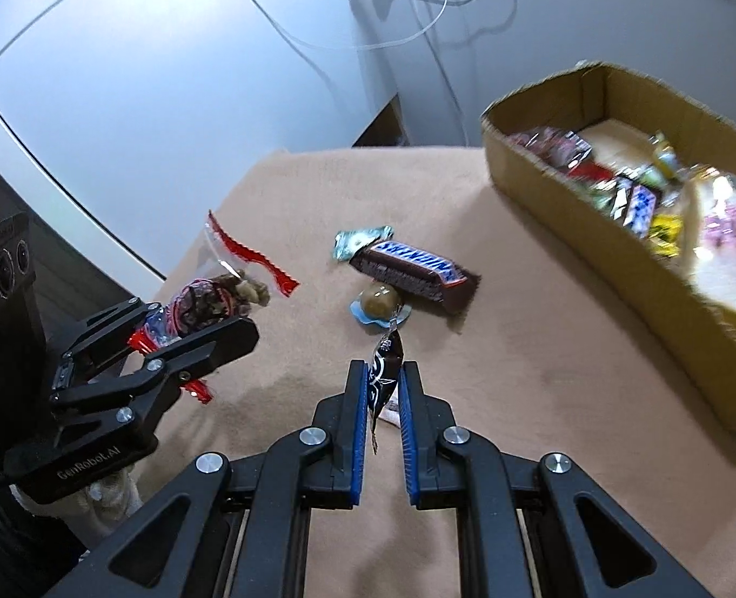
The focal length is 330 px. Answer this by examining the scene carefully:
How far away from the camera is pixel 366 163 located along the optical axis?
0.32 m

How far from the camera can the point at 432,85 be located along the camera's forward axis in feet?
2.00

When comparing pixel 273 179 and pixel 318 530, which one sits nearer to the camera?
pixel 318 530

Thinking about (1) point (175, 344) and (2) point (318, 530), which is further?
(2) point (318, 530)

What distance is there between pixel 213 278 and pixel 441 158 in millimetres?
226

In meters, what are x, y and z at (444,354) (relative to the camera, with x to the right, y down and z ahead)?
(0.044, 0.032, 0.189)

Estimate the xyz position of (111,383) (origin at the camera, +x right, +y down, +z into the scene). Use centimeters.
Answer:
(-10.7, 3.6, 10.5)

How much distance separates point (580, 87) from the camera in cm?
20.0

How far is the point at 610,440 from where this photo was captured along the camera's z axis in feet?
0.41

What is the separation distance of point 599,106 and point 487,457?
32.1 cm

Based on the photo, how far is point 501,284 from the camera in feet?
0.65

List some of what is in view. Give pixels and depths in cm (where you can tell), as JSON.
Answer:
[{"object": "round candy", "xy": [380, 302], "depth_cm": 20.7}, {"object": "box", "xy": [620, 291], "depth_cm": 15.0}, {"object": "small black packet", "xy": [385, 372], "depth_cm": 11.9}, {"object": "green packet", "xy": [358, 240]}]

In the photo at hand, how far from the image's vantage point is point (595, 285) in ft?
0.55

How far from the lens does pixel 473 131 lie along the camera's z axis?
0.66 meters

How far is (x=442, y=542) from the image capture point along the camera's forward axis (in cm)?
13.3

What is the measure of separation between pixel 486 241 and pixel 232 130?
1.247 feet

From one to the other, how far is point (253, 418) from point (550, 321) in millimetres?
204
